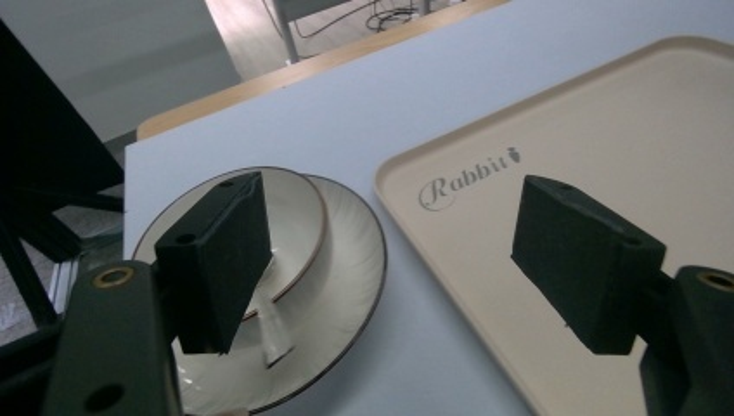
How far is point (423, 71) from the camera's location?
1.478 feet

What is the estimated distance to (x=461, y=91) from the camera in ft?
1.347

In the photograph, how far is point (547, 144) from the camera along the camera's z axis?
12.82 inches

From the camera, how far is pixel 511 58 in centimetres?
43.9

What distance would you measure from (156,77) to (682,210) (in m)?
1.850

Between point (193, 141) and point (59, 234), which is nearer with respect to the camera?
point (193, 141)

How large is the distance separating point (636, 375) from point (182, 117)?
55.9 cm

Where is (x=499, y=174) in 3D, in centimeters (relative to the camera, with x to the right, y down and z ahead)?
(11.0, -2.8, 31.1)

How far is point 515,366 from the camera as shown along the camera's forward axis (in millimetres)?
209

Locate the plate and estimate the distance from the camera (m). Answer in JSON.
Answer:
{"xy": [347, 260], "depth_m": 0.271}

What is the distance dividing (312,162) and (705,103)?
0.357m

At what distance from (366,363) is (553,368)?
105 mm

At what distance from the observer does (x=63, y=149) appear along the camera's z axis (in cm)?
113.6

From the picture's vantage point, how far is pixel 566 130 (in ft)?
1.096

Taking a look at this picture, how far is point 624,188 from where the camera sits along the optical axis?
281mm

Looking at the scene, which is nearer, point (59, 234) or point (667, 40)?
point (667, 40)

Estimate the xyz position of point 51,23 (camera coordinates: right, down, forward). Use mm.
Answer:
(-1146, -670, 1355)

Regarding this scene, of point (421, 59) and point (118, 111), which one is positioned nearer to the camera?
point (421, 59)
